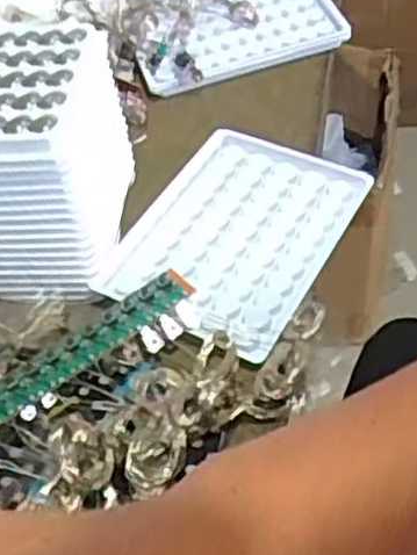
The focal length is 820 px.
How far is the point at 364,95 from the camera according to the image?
118.0 cm

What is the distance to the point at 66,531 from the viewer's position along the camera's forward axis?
0.253 meters

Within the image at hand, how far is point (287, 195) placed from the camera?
0.429m

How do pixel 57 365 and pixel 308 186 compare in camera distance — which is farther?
pixel 308 186

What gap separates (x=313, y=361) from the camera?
116.4 cm

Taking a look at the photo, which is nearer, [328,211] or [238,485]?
[238,485]

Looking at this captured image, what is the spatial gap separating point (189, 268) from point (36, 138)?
0.332 feet

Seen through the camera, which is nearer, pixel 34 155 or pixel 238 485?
pixel 238 485

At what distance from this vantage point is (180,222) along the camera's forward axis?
423 millimetres

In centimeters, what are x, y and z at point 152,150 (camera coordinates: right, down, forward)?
(-3.2, -7.4, 47.6)

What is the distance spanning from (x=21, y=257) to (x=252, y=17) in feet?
0.765

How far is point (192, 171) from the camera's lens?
1.470 feet

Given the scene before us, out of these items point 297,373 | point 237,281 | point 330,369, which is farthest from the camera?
point 330,369

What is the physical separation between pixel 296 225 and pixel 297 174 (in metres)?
0.037

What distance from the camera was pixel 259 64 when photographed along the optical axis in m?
0.500

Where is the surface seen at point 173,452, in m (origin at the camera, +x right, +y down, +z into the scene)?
(-0.013, 0.068, 0.325)

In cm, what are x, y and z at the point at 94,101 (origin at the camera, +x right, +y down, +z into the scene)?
(-5.4, -8.4, 39.0)

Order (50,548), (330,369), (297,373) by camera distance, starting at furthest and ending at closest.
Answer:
(330,369), (297,373), (50,548)

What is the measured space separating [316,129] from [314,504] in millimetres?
254

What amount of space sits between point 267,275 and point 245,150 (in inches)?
3.49

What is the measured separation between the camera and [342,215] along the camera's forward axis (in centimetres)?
41.9

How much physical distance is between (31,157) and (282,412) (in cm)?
15.2

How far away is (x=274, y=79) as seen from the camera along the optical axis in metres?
0.497
